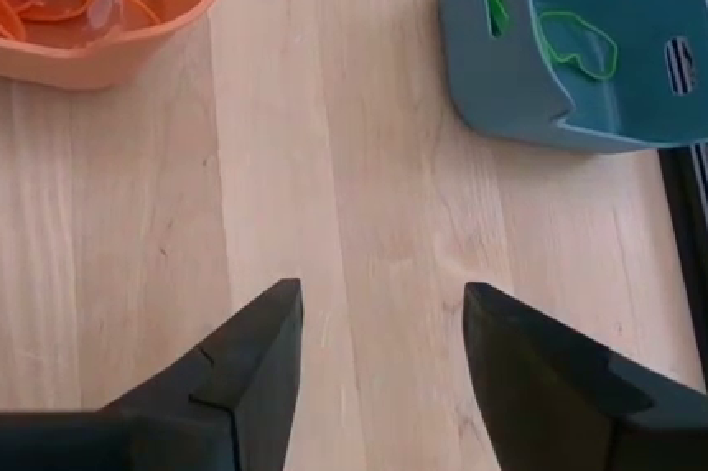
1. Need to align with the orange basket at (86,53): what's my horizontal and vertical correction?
7.0 centimeters to the left, 4.6 centimeters up
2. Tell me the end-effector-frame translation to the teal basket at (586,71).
13.5 centimeters to the right, 2.3 centimeters up, 22.4 centimeters forward
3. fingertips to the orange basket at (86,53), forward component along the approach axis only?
3.7 centimeters
